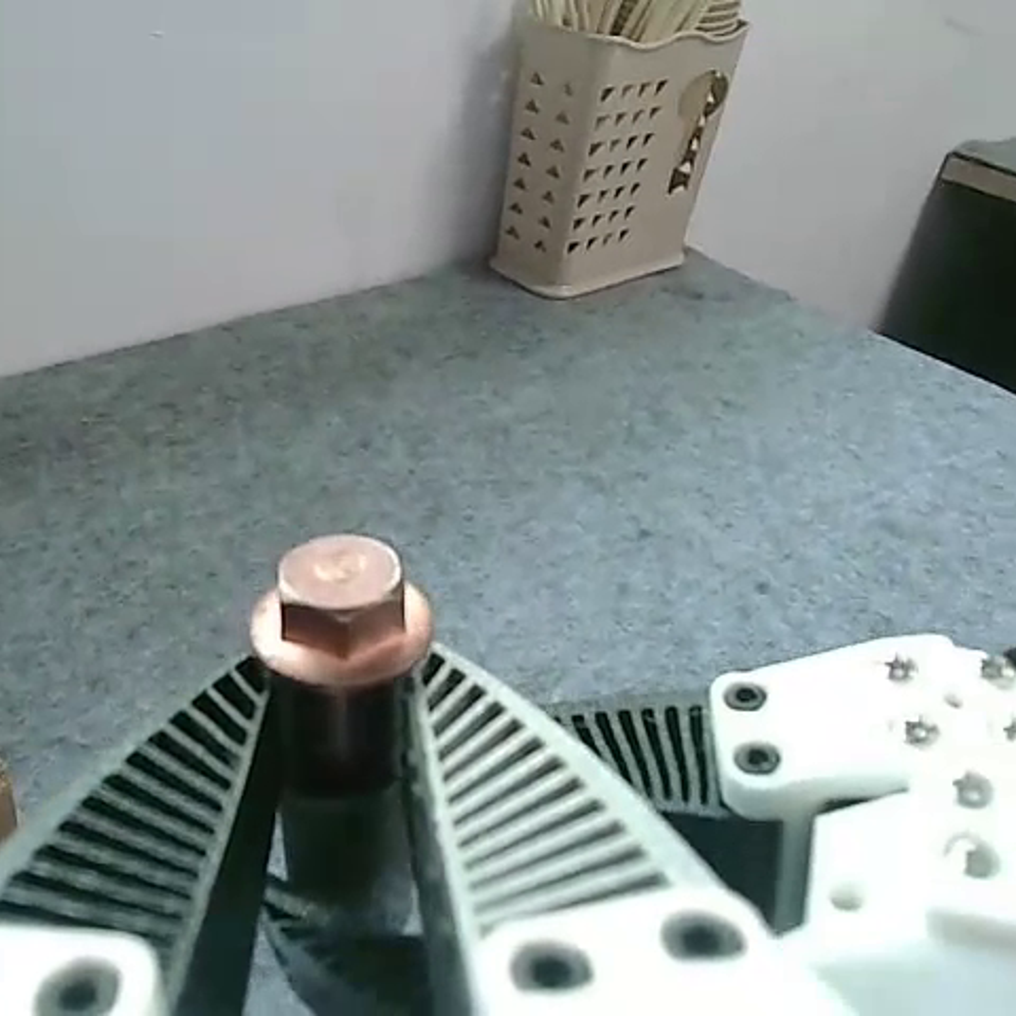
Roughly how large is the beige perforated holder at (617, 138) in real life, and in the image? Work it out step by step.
Real size: about 15.6 cm
Opposite edges: (599, 286), (633, 43)
Size in pixels = sqrt((633 - 599)^2 + (286 - 43)^2) = 245 px
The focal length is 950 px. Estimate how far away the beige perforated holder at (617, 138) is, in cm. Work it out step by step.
Distance = focal length * real size / size in pixels = 950 * 15.6 / 245 = 60.5 cm
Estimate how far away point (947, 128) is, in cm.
104.5
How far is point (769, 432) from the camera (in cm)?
52.8
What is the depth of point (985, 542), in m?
0.463
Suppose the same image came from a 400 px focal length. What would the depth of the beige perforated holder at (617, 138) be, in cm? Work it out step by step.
Distance = focal length * real size / size in pixels = 400 * 15.6 / 245 = 25.5 cm
